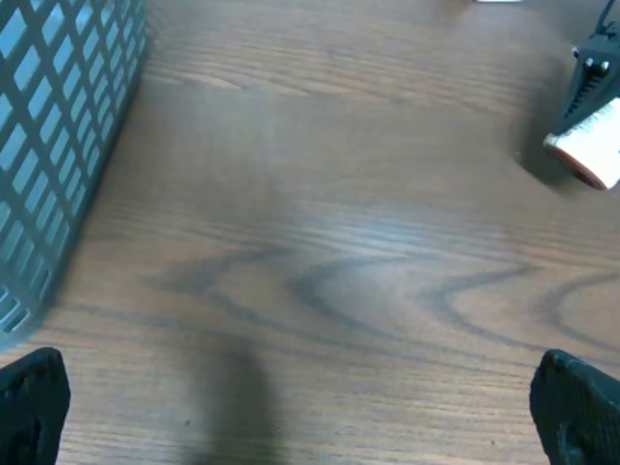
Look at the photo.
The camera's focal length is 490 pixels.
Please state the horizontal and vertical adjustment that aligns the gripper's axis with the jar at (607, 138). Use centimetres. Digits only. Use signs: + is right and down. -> (23.9, 4.8)
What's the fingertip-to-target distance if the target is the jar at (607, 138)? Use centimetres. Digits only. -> 37.7
